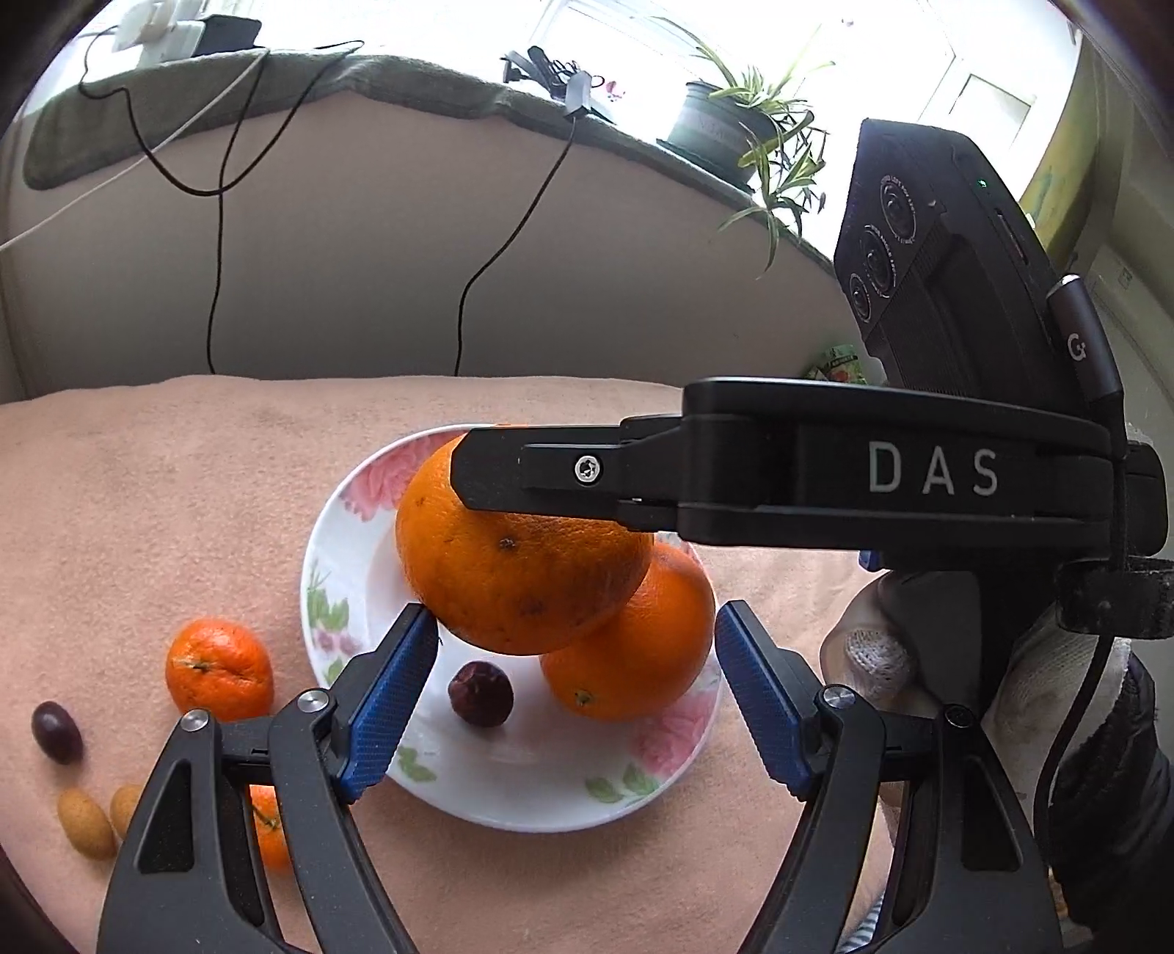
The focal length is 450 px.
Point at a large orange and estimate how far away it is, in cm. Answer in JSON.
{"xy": [519, 584], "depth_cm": 10.1}
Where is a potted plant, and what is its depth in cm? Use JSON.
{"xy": [752, 127], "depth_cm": 33.2}
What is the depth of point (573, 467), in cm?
8.2
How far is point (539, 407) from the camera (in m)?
0.297
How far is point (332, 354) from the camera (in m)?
0.356
